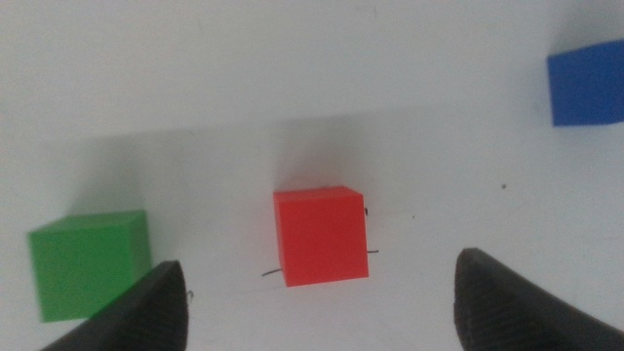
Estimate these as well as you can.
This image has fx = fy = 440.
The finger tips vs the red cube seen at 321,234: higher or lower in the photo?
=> lower
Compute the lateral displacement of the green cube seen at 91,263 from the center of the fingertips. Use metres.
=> 0.119 metres left
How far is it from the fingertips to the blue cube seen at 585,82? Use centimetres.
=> 27.0 centimetres
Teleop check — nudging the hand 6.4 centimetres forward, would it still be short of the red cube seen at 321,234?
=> yes
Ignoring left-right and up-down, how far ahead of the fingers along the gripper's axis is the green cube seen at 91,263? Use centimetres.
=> 10.0 centimetres
